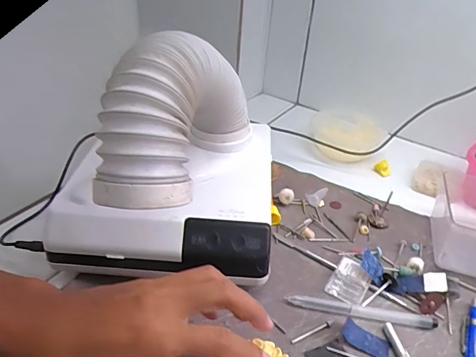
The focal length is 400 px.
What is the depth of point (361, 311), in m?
0.348
